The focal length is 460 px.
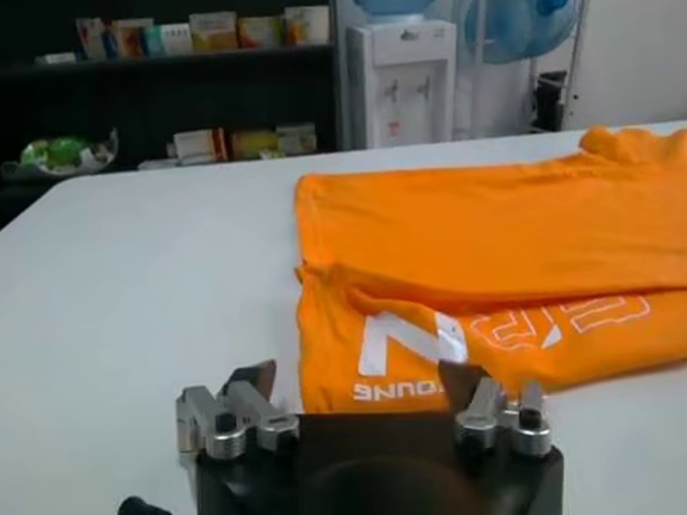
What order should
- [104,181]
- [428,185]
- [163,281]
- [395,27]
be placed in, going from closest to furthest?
[163,281] < [428,185] < [104,181] < [395,27]

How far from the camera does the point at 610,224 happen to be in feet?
1.243

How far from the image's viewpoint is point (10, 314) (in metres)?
0.323

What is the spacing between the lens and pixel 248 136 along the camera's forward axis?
1.749 meters

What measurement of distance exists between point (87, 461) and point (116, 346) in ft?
0.279

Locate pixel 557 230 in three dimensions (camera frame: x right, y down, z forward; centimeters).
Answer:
(17.6, -2.2, 37.8)

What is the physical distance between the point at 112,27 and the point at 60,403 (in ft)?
5.537

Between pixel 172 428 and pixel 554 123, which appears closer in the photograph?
pixel 172 428

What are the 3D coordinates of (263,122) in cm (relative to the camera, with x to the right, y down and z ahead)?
(-31.2, -52.5, 179.5)

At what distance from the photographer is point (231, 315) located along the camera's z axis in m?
0.305

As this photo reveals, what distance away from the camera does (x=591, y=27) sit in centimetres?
182.9

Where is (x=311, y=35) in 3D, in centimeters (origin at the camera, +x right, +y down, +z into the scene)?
(-10.5, -71.9, 149.2)

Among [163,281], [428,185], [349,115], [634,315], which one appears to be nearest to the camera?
[634,315]

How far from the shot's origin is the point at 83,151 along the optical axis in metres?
1.534

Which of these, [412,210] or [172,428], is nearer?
[172,428]

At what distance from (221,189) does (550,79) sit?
1.711 metres

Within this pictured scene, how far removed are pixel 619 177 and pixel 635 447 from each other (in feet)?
1.135

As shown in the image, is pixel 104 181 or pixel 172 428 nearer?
pixel 172 428

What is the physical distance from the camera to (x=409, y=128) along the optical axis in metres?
1.562

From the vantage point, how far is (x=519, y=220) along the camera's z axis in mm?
398

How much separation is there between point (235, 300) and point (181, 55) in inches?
55.27

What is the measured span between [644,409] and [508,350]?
0.068 m

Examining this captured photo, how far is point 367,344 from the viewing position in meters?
0.269
